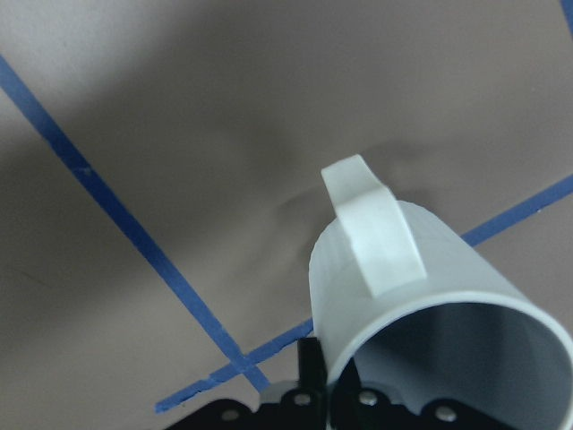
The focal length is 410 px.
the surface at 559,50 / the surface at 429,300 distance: 0.149 meters
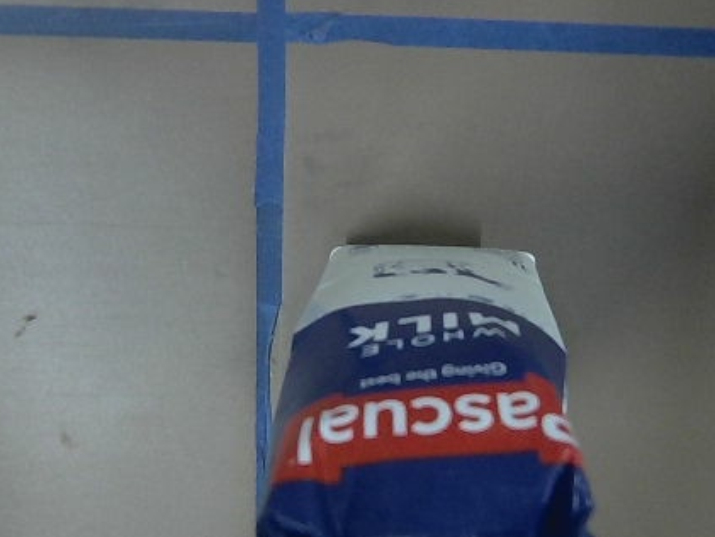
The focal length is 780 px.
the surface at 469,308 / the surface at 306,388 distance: 0.048 meters
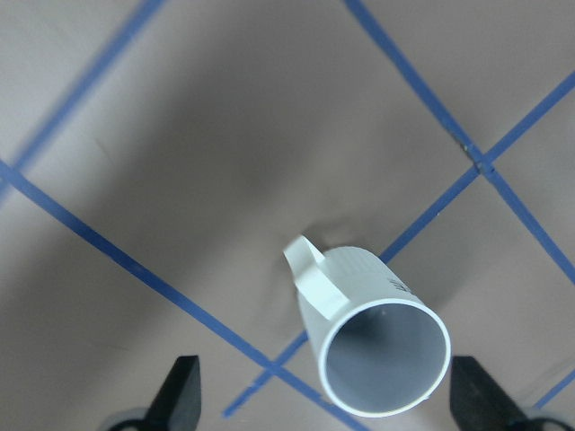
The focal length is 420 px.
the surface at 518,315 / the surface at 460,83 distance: 0.222 meters
